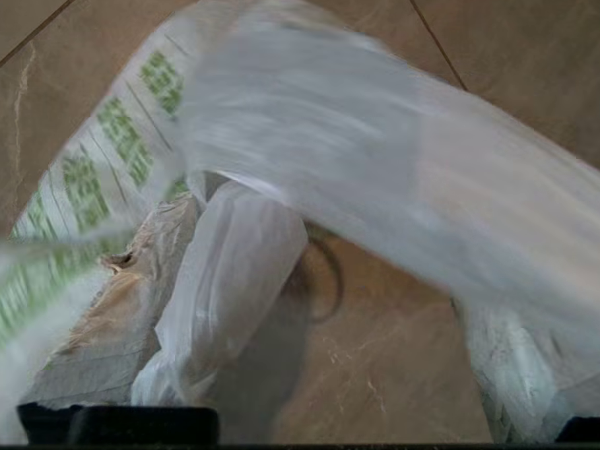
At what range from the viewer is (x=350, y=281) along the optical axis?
1.463 feet

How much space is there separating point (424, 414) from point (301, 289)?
0.237 m

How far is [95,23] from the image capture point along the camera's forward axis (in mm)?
335

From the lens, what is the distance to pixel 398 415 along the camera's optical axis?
0.508 meters

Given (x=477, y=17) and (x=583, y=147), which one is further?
(x=583, y=147)

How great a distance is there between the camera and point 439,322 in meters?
0.489

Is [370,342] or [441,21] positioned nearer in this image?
[441,21]

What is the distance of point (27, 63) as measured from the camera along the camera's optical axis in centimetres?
32.8

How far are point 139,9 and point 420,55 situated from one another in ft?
0.835

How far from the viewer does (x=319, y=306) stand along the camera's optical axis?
0.443m

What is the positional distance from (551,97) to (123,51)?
428mm

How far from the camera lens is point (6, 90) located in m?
0.328

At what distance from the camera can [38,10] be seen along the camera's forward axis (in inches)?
12.68

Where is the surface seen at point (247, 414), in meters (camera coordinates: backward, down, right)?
(-0.451, 0.203, -0.057)

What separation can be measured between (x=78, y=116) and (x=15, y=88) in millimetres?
50

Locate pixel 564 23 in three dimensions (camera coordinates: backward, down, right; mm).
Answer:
(-445, -206, 269)

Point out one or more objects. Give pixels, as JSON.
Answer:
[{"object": "bag", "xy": [360, 141]}]
